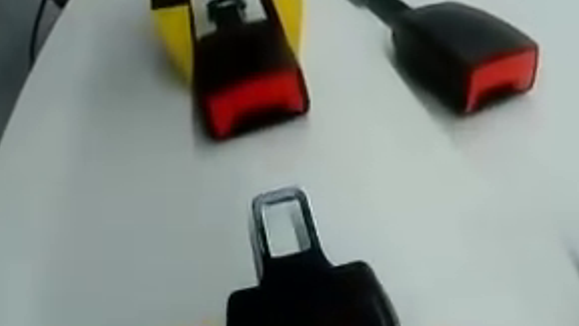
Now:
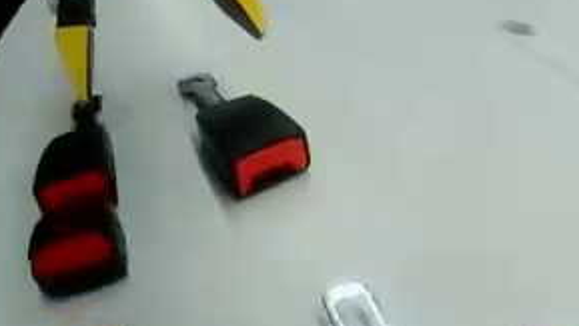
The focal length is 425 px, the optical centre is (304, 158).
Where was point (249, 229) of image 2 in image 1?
[477, 149]
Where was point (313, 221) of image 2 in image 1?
[544, 146]
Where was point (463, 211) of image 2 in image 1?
out of view
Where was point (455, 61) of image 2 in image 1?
out of view
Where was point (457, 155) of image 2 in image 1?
out of view
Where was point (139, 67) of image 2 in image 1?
out of view
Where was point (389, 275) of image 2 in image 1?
out of view
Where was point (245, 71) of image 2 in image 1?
out of view
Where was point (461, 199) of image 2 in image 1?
out of view
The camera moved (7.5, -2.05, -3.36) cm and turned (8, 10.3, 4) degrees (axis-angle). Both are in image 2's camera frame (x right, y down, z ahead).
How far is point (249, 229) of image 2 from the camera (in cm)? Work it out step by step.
Same point in image 1: (477, 149)
Lens distortion: too large to triangulate
Depth by eye ≈ 22.6 cm
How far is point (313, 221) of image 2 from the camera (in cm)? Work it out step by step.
Same point in image 1: (544, 146)
Lens distortion: too large to triangulate
Depth by eye ≈ 22.8 cm
